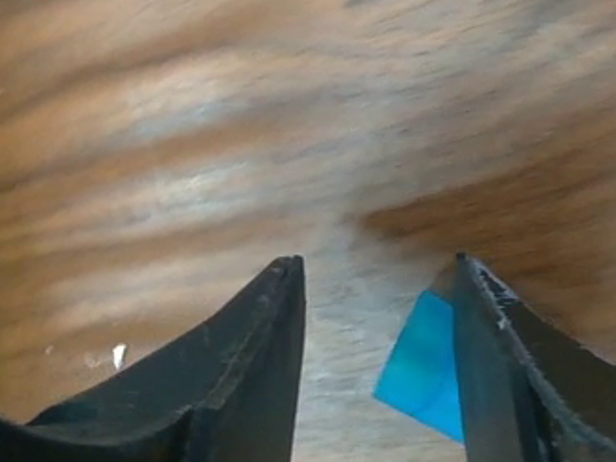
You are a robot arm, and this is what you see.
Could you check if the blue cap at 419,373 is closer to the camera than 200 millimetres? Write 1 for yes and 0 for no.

1

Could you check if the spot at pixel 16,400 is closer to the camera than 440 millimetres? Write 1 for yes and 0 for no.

1

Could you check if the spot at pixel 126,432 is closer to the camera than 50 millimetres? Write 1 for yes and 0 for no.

0

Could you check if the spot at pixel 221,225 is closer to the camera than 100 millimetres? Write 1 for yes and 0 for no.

0

